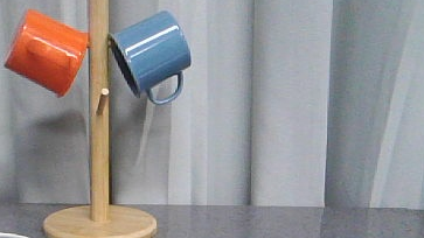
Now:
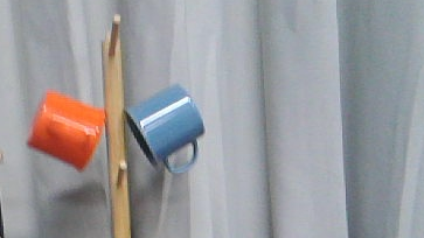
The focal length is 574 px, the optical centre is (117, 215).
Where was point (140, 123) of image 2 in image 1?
[125, 50]
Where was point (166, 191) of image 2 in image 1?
[147, 124]
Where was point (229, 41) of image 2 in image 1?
out of view
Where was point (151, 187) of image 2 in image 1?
[132, 118]
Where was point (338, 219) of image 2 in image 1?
[316, 161]
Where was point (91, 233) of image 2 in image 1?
[68, 163]
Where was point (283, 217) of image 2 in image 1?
[262, 156]
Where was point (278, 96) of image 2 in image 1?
[268, 29]
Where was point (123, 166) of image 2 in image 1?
[105, 92]
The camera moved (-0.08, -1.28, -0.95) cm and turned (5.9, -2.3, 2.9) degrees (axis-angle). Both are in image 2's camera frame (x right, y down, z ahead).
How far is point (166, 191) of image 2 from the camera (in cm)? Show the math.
In image 1: (147, 124)
Lens distortion: small
With the camera's turn undone = (147, 124) rotated by (-5.9, 2.3, -2.9) degrees = (167, 182)
Disparity in y = 182 − 191 = -9 px, too small to triangulate
Estimated depth ≈ 75.0 cm
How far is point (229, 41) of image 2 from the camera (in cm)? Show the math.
In image 1: out of view, so can't triangulate
Estimated depth ≈ 72.1 cm
